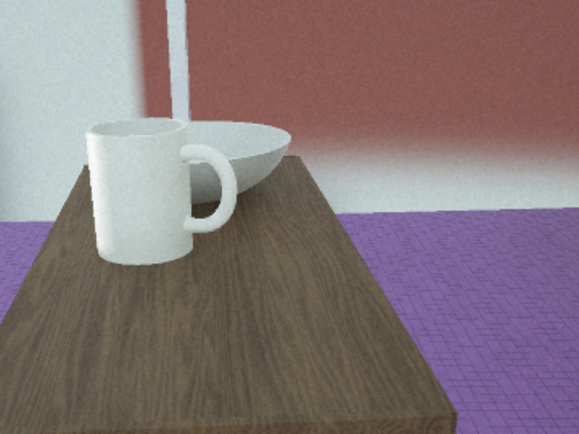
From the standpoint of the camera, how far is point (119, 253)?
1.620 ft

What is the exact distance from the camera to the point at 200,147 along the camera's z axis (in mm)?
488

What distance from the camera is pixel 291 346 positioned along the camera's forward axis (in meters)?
0.383

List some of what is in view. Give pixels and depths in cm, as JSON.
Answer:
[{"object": "mug", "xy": [150, 188], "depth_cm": 48.1}]

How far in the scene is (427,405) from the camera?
330 millimetres
